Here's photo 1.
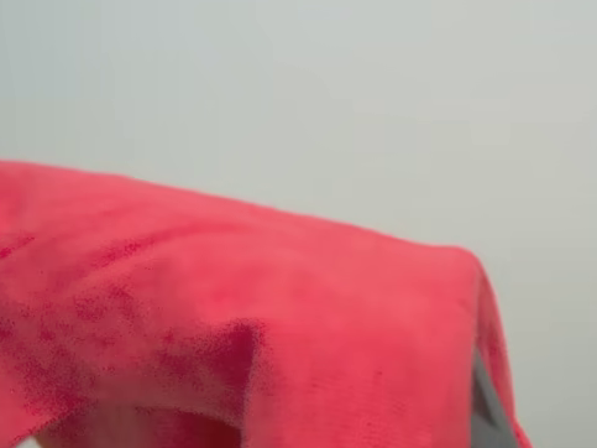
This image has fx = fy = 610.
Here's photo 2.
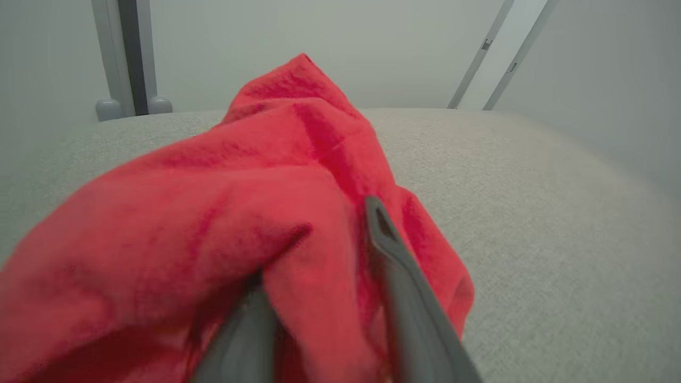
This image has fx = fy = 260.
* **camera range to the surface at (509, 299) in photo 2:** 14.7 centimetres
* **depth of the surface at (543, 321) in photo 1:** 56.4 centimetres
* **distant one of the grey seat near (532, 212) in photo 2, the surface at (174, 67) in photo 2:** The surface at (174, 67) in photo 2
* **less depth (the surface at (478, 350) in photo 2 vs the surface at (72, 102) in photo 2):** The surface at (478, 350) in photo 2
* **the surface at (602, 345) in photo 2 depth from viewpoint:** 13.4 centimetres
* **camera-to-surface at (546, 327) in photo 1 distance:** 56.6 centimetres
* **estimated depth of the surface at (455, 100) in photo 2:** 110.3 centimetres
